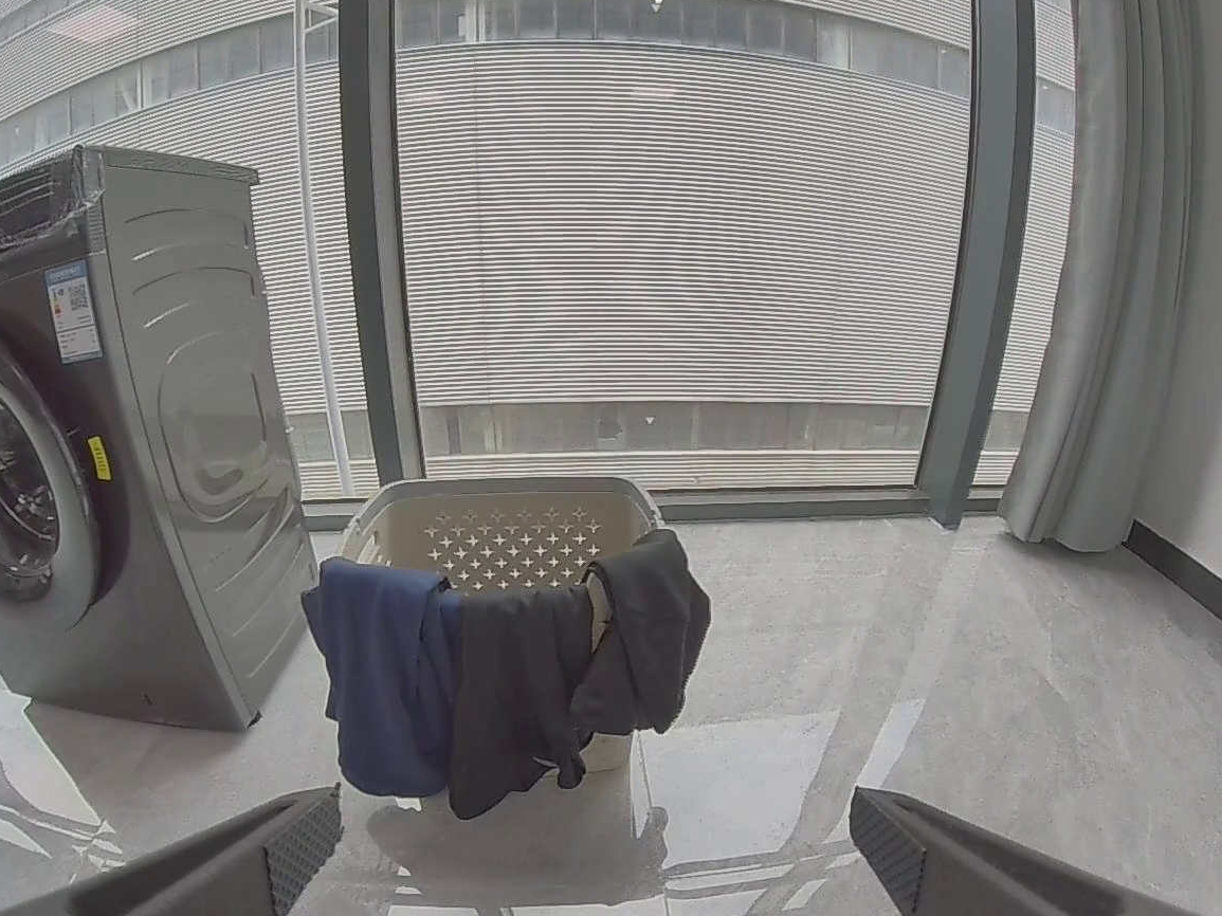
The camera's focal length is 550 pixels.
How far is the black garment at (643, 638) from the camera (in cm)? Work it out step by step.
True size: about 21.5 cm
Edges: (632, 731), (656, 531)
Size in pixels = sqrt((656 - 632)^2 + (731 - 531)^2) = 201 px
Distance from the camera = focal length * true size / size in pixels = 550 * 21.5 / 201 = 58.8 cm
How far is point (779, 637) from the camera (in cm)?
99.3
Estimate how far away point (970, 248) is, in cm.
115.6
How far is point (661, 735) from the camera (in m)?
0.791
